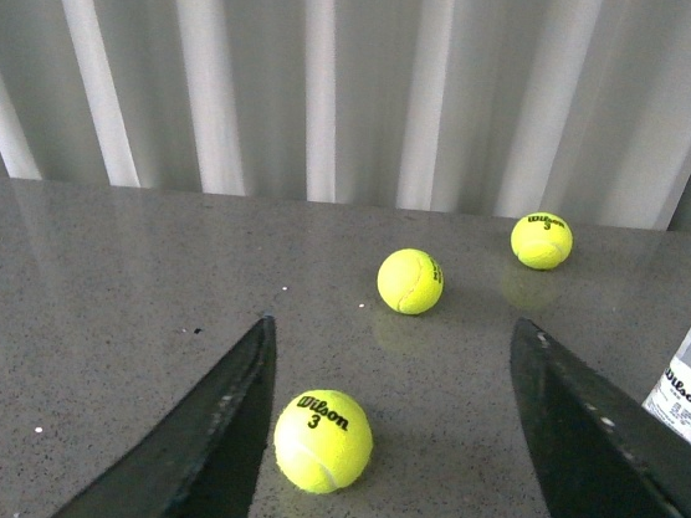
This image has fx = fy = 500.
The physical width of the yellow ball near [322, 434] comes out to 66mm.
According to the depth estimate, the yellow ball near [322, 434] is 323mm from the camera.
